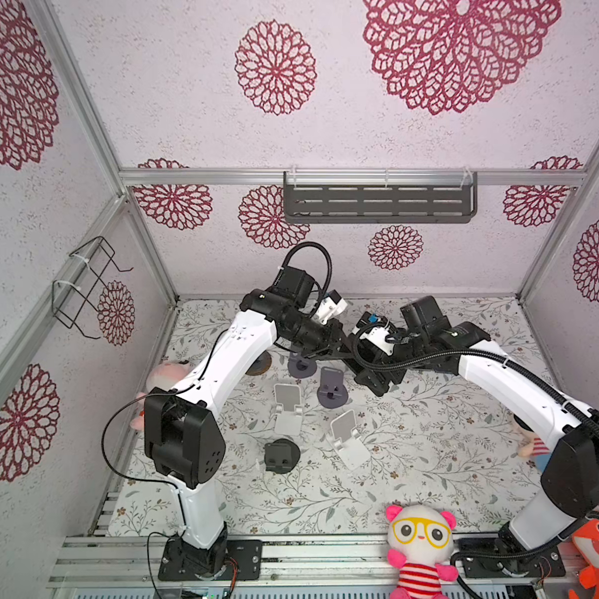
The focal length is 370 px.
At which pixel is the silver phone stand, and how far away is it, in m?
(288, 398), 0.914 m
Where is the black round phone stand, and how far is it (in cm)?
(283, 457), 84.8 cm
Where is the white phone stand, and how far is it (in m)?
(349, 442), 0.901 m
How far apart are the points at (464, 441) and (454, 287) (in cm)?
56.0
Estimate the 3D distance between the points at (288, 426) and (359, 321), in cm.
37.7
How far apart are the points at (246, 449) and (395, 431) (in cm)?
37.3
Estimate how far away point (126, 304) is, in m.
1.020
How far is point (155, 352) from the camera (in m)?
1.160
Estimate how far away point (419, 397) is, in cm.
100.4
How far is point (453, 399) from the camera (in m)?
0.998
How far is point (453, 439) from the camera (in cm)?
92.8
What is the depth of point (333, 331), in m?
0.709
